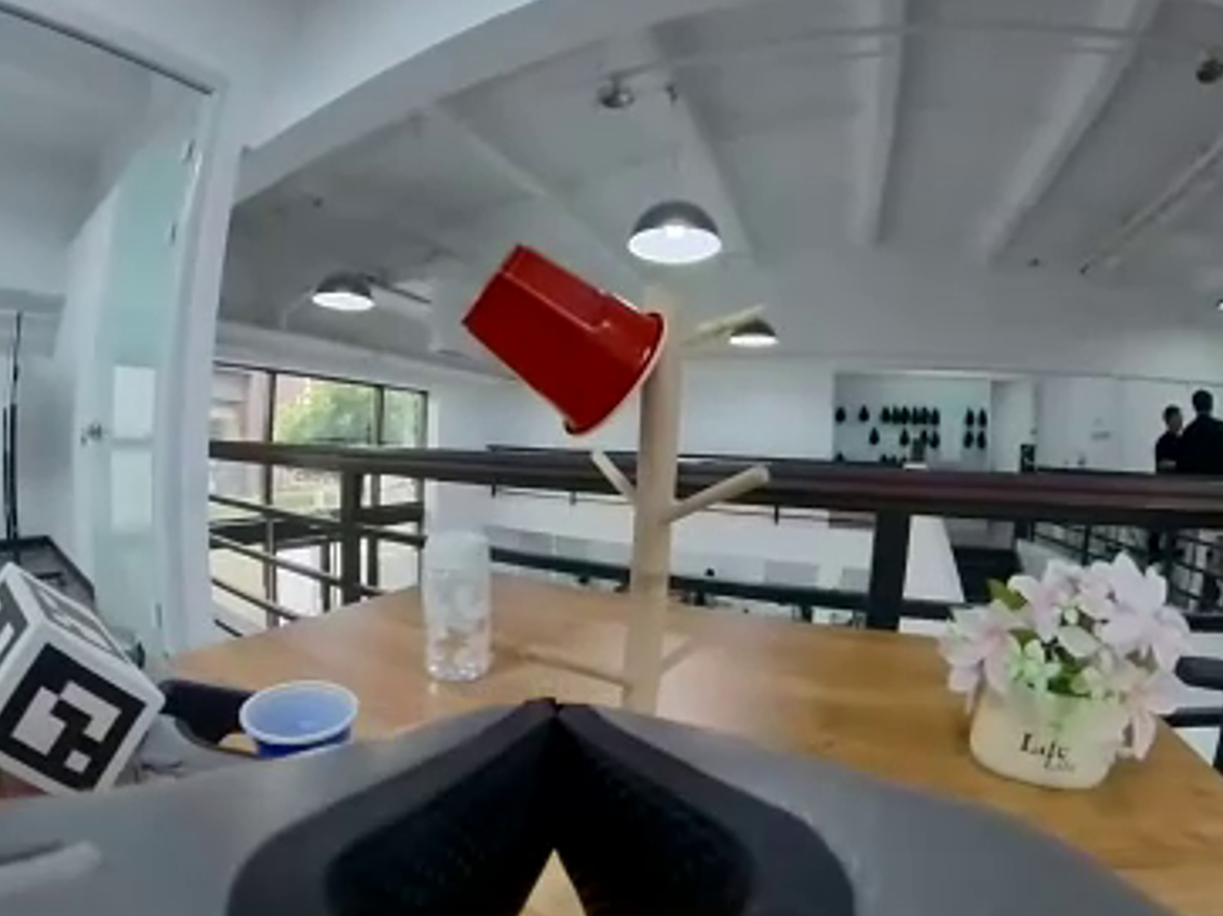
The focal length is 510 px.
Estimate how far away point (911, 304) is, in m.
5.246
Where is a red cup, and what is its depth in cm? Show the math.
Position in the image: (574, 341)
Opposite edges: (490, 280), (635, 390)
Size in the image = √((635 - 490)² + (390 - 280)²) = 182 px
Physical size ≈ 7.7 cm
Distance from the camera = focal length · physical size / size in the image = 510 · 7.7 / 182 = 21.6 cm
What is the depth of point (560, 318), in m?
0.209
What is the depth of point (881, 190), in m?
3.936
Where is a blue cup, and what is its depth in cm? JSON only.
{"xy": [298, 718], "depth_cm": 29.5}
